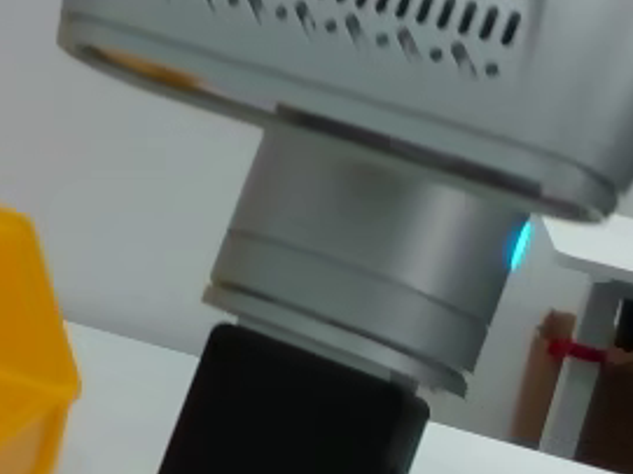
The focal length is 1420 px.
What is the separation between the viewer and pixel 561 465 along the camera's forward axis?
2.639 feet

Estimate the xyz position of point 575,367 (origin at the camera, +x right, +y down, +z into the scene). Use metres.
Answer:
(0.391, 0.200, 2.232)

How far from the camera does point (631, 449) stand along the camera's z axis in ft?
8.43

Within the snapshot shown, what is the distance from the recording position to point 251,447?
0.847ft

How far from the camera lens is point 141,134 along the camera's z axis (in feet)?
2.77

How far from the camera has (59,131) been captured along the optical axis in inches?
33.30

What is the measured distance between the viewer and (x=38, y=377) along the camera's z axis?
0.54 m

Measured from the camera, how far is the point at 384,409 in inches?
9.95

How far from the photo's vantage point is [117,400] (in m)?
0.72

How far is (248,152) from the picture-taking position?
2.765ft
